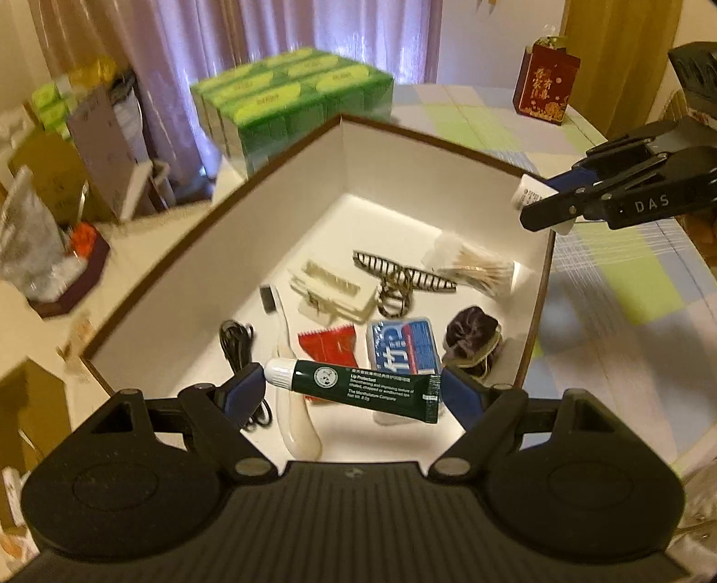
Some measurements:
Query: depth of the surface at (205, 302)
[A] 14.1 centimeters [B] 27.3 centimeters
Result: B
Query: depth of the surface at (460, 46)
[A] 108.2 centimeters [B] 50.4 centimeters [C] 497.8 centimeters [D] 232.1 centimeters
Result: A
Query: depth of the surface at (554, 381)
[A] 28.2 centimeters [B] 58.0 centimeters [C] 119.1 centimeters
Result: A
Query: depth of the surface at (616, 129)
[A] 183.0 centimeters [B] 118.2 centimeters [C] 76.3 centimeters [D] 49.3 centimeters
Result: C
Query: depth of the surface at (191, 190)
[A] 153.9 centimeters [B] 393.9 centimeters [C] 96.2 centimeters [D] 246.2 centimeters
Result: A
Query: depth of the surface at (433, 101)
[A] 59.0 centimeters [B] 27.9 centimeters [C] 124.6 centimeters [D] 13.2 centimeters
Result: A
